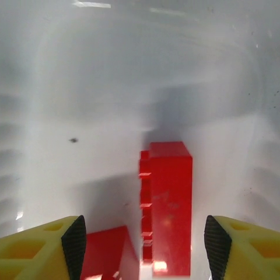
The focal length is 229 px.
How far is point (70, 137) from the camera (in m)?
0.133
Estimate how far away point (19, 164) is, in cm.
13.5
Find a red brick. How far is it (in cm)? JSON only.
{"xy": [167, 204], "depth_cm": 10.5}
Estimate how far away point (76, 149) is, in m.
0.134
